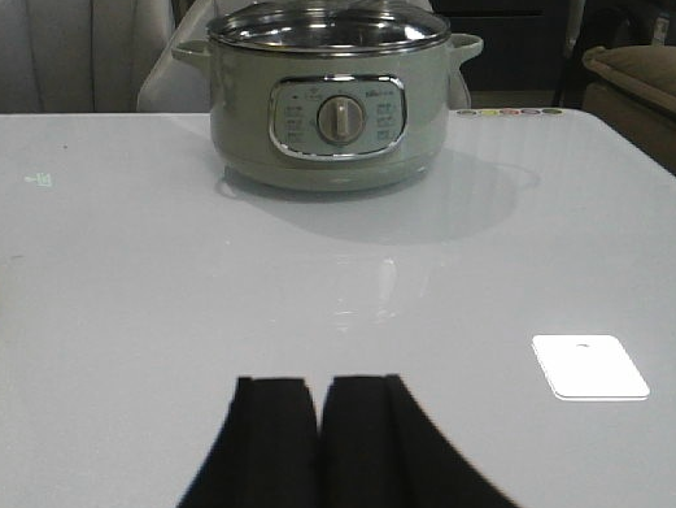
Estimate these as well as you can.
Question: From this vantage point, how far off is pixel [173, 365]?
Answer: approx. 39.5 cm

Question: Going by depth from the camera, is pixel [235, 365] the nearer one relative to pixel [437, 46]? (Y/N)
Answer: Y

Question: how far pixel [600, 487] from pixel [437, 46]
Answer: approx. 40.7 cm

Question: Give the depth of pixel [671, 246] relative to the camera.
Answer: approx. 54.4 cm

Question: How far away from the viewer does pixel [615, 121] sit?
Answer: approx. 155.5 cm

